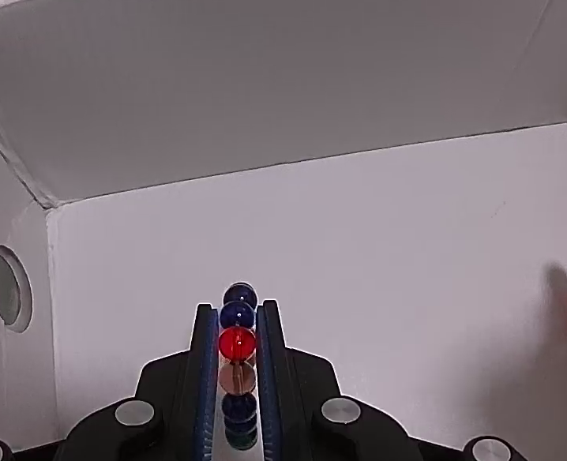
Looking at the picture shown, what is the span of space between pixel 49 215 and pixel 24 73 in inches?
3.57

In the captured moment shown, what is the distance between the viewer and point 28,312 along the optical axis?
173 mm

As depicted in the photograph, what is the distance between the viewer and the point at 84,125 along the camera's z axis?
0.575 feet

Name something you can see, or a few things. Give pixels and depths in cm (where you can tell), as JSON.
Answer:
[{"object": "multicolour bead bracelet", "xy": [238, 341]}, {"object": "box floor", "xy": [396, 241], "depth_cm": 22.6}]

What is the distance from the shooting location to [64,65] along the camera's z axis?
14.5cm

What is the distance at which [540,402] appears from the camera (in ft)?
0.644

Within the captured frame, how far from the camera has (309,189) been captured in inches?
9.21

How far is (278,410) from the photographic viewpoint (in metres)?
0.081

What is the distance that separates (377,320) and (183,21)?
14.5 cm

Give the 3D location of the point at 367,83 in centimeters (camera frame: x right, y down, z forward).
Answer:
(3.6, -6.2, 19.7)

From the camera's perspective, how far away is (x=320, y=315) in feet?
0.682

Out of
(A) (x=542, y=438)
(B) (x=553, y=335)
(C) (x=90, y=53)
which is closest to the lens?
(C) (x=90, y=53)

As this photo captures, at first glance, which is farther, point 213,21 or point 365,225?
point 365,225

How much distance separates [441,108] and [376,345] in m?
0.118

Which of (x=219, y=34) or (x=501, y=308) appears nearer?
(x=219, y=34)

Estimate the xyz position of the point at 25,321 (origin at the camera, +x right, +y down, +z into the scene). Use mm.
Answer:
(-101, 37, 171)

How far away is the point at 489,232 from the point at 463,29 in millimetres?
103

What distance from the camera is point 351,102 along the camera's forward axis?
0.677ft
